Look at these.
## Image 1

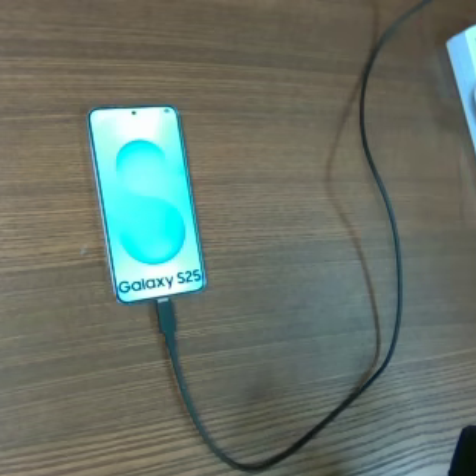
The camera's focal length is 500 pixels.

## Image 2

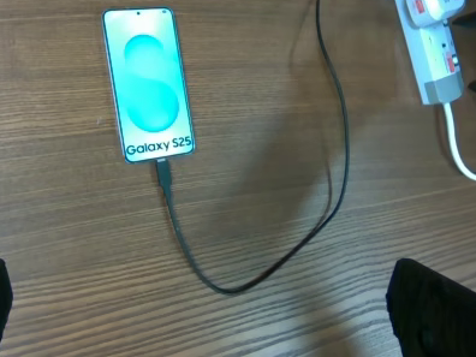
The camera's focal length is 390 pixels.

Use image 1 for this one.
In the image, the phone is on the left.
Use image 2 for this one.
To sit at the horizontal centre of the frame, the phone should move right.
